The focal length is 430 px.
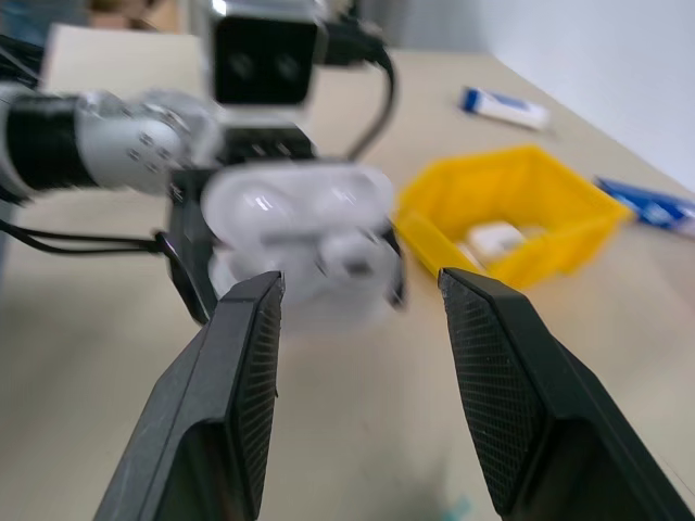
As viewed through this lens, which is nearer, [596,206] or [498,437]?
[498,437]

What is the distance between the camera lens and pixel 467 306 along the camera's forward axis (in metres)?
0.087

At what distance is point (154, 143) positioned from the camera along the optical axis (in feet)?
0.874

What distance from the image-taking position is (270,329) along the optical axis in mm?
83

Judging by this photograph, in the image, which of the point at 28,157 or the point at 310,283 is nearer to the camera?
the point at 310,283

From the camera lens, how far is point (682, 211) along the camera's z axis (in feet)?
1.715

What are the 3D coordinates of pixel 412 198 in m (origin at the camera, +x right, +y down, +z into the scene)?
(0.064, -0.054, 0.386)

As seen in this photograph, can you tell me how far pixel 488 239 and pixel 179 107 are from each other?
27.4cm

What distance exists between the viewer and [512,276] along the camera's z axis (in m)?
0.355

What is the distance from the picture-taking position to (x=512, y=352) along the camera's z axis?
67mm

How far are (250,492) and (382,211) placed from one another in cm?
9.4

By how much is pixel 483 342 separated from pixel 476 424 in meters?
0.017

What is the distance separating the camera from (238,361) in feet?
0.214

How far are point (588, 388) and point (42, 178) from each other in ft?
1.046

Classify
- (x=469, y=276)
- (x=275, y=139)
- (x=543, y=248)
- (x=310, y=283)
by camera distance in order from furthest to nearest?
(x=543, y=248), (x=275, y=139), (x=310, y=283), (x=469, y=276)

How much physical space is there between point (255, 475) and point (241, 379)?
1.8 cm

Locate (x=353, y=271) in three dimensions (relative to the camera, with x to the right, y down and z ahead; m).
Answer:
(0.004, 0.004, 0.136)

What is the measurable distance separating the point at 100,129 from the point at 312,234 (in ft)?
0.672

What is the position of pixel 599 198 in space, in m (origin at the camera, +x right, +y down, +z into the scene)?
(0.254, -0.059, 0.418)

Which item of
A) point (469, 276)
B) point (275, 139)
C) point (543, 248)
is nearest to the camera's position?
point (469, 276)

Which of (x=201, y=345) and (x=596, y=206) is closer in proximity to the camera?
(x=201, y=345)

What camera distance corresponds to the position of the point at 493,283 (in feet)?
0.289

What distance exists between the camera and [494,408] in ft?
0.238
